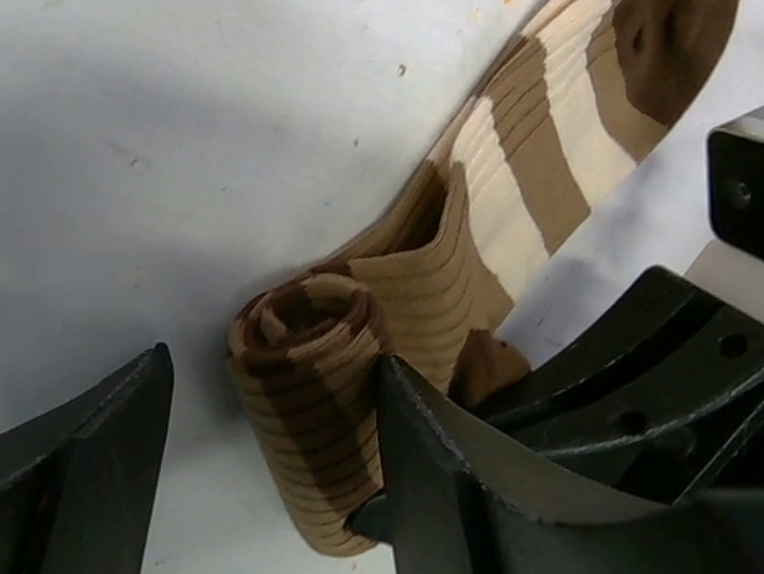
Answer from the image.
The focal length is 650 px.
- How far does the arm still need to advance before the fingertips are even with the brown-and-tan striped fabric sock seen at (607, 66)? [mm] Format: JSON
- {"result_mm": 105}
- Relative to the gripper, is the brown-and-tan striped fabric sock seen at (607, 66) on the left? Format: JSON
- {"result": false}
